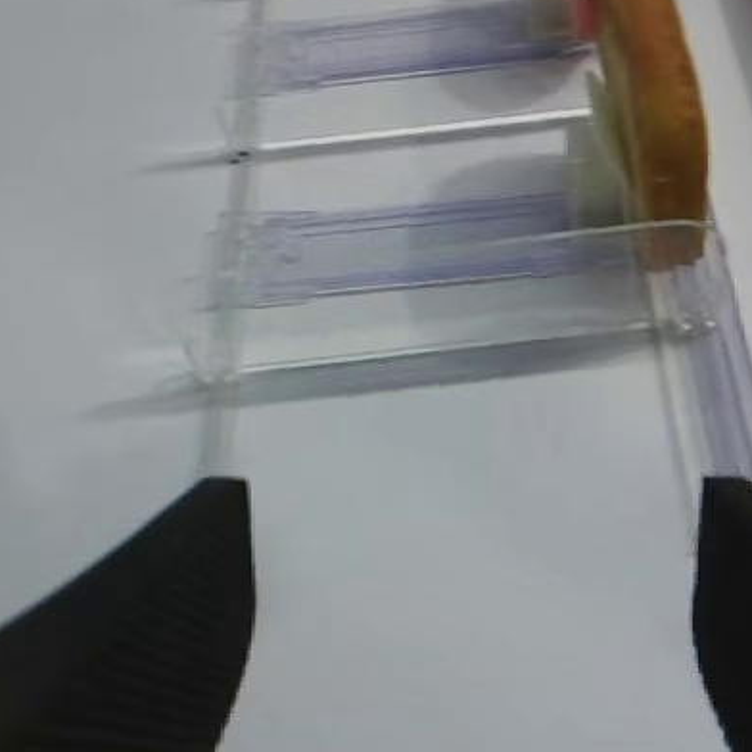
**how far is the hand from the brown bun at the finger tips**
0.181 metres away.

